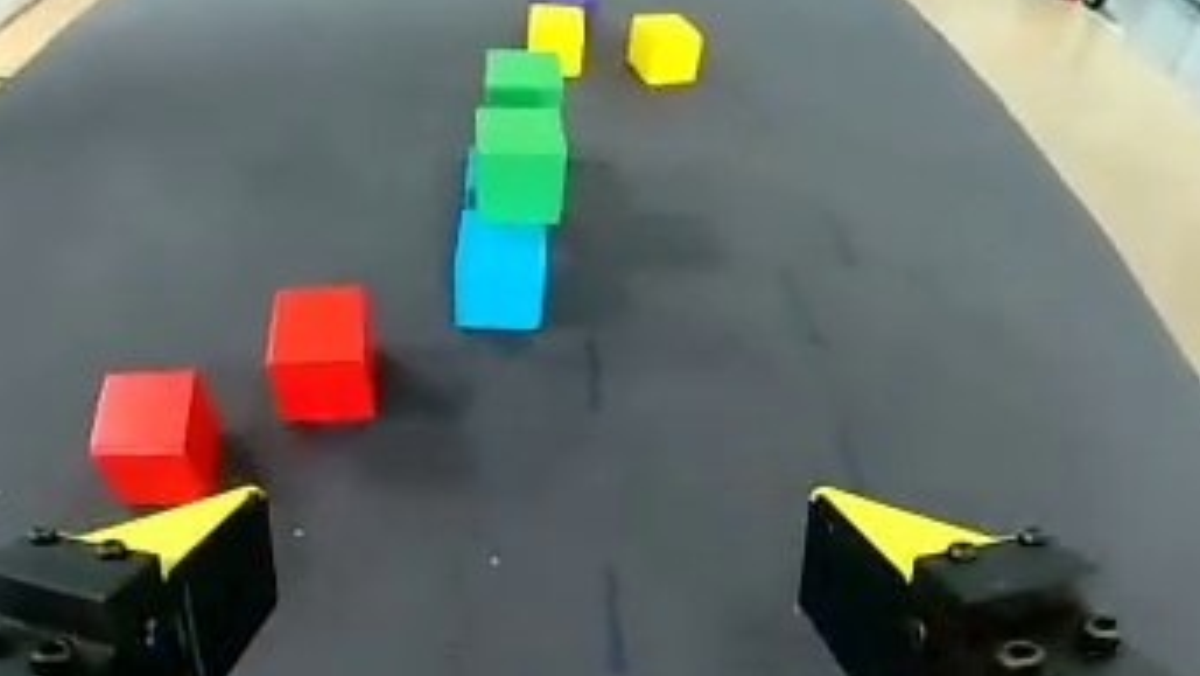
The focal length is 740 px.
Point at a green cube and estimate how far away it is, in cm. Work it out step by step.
Location: (516, 141)
Opposite edges: (519, 110), (519, 222)
Span in the image = 222 - 110 = 112 px
Actual span ≈ 3.9 cm
Distance = focal length * actual span / span in the image = 740 * 3.9 / 112 = 25.8 cm
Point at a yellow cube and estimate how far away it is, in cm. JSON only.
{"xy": [554, 22], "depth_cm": 40.1}
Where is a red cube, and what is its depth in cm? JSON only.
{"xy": [320, 327], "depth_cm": 21.3}
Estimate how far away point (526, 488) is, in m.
0.210
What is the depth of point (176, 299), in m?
0.255
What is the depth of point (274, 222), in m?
0.295
